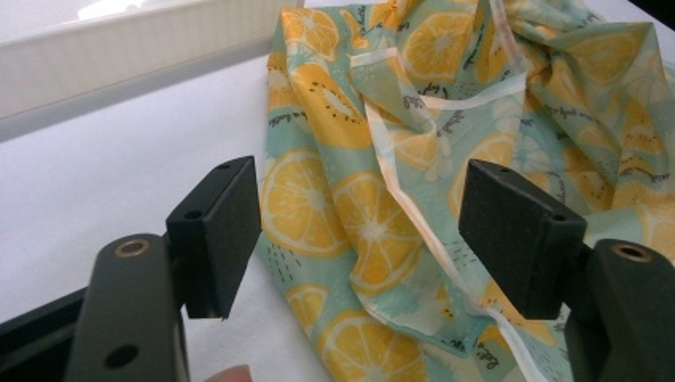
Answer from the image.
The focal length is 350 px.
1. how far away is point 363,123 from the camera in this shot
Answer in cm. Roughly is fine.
15cm.
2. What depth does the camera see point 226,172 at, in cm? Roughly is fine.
9cm.
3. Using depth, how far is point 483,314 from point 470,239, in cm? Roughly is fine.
2cm.
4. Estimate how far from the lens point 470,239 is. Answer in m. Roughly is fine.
0.10m.
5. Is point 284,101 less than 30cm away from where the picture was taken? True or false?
True.
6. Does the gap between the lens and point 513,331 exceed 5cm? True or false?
True.
